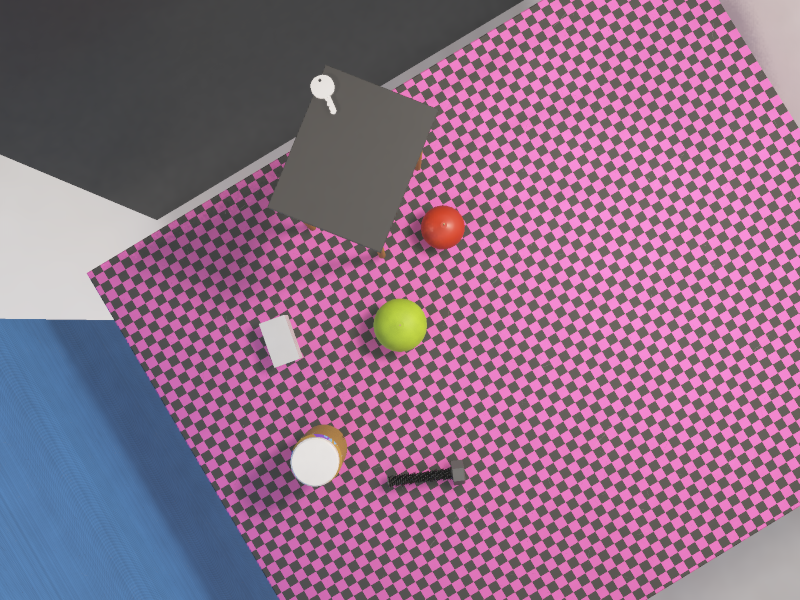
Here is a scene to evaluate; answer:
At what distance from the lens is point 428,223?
108.0 centimetres

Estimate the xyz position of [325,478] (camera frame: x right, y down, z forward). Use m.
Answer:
(-0.099, 0.238, 1.002)

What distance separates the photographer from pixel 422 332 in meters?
1.073

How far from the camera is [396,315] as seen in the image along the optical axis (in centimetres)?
105.9

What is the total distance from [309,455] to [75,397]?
0.467 m

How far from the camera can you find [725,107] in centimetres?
113.6

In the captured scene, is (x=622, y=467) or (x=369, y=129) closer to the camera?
(x=369, y=129)

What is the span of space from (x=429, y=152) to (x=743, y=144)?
1.552 feet

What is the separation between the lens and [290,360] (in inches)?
43.06

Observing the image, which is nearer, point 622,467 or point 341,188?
point 341,188

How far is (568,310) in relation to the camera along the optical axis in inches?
44.39

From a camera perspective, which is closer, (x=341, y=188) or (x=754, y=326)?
(x=341, y=188)

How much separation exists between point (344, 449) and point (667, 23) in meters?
0.799

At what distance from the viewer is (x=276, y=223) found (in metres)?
1.134

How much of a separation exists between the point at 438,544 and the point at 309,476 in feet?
0.812

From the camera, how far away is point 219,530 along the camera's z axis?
58.20 inches

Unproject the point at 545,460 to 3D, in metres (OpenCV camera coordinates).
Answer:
(0.217, 0.239, 1.121)

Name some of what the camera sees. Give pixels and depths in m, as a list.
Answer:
- jar [318,455]: 1.003 m
- block [280,340]: 1.095 m
